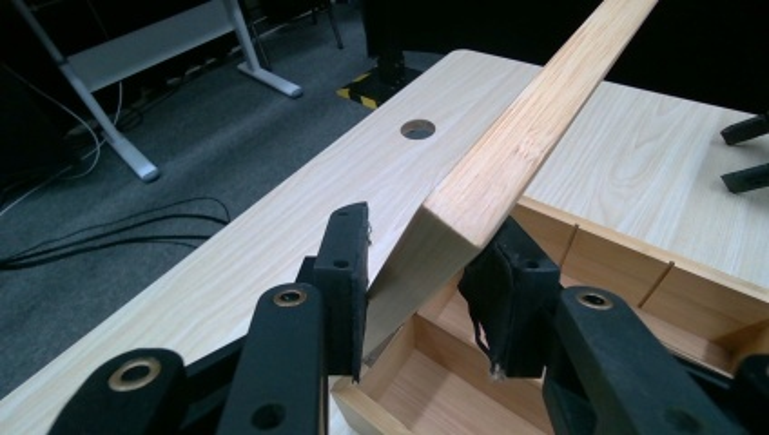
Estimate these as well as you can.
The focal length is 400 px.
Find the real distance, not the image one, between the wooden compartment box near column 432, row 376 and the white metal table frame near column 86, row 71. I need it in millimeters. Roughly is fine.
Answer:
1950
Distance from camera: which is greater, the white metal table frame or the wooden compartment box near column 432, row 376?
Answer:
white metal table frame
